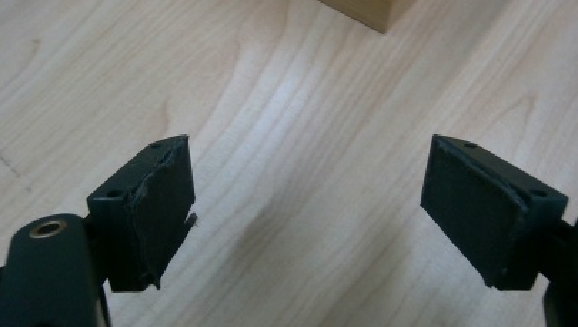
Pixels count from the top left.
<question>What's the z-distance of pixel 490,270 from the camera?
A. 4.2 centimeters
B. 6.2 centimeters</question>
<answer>B</answer>
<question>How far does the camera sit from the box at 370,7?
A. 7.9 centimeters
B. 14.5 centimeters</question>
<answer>B</answer>
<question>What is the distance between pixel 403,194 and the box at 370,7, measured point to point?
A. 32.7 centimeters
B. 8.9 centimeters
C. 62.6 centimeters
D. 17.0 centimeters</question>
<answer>B</answer>
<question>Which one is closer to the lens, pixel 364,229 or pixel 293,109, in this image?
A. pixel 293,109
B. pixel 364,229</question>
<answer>B</answer>
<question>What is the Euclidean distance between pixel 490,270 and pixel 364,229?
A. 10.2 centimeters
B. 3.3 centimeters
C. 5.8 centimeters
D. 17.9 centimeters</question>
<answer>C</answer>
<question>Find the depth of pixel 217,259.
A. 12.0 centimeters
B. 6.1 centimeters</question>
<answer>A</answer>
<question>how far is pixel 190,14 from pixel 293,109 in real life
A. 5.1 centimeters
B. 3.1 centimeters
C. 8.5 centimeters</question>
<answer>C</answer>
